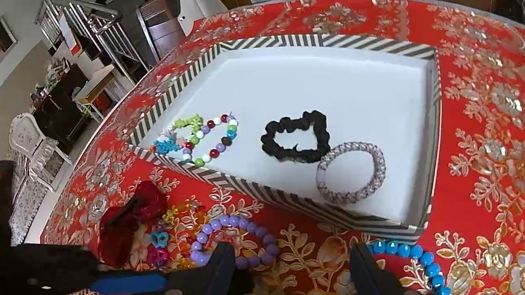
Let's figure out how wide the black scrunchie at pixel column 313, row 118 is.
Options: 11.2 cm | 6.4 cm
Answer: 6.4 cm
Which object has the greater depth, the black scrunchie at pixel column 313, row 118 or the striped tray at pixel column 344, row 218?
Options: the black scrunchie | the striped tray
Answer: the black scrunchie
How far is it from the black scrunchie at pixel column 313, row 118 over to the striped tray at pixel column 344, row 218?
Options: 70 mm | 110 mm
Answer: 110 mm
